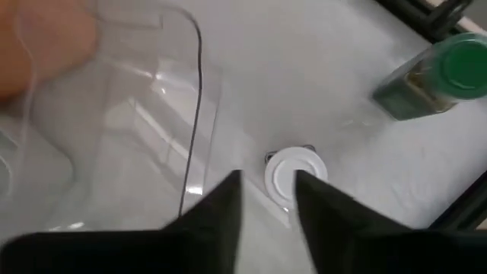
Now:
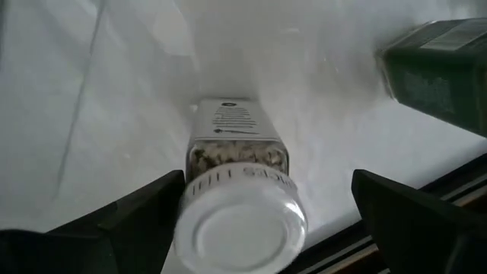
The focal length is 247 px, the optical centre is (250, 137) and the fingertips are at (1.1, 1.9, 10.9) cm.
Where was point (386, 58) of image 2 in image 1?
[375, 98]
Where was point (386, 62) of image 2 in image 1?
[377, 100]
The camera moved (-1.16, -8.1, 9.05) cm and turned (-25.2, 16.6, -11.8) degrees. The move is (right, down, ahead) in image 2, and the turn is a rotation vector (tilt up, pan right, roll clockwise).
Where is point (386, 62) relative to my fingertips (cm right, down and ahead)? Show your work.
Same point in image 1: (377, 100)
Lens distortion: small
Without the rotation = (377, 100) rotated by (25.2, -16.6, 11.8) degrees = (324, 7)
Parallax in x = 324 - 386 = -62 px
Pixels from centre = 324 - 250 = 74 px
Depth = (focal length * move right - pixels from centre * move ahead) / parallax = (247 * (-1.16) - 74 * 9.05) / (-62) = (-286.52 - 669.7) / (-62) = -956.22 / (-62) = 15.4 cm
Right of the camera = (x - centre x) * depth / focal length = (386 - 250) * 15.4 / 247 = 8.5 cm
Down from the camera = (y - centre y) * depth / focal length = (62 - 137) * 15.4 / 247 = -4.7 cm
From the fingertips = (right, down, depth) - fingertips = (8.5, -4.7, 15.4) - (1.1, 1.9, 10.9) = (7.4, -6.6, 4.5) cm
Between the fingers? no
